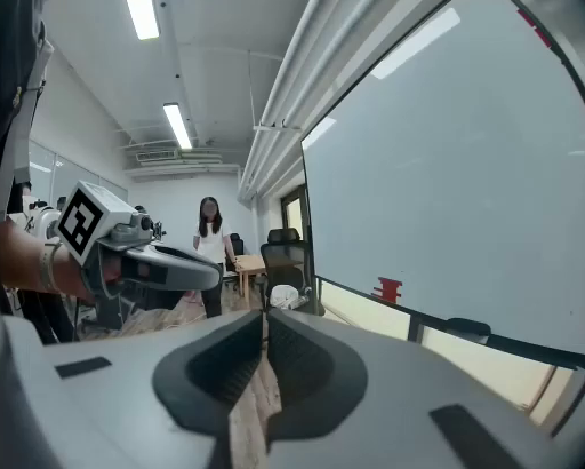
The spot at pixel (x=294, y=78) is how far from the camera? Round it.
3 ft
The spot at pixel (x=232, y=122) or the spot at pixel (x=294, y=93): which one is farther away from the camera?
The spot at pixel (x=232, y=122)
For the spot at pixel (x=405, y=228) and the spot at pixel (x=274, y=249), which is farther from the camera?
The spot at pixel (x=274, y=249)
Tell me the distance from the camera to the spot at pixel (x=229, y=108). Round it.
8 ft
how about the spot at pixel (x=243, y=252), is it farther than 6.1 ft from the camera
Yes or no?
Yes
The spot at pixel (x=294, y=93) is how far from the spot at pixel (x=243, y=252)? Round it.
12 ft
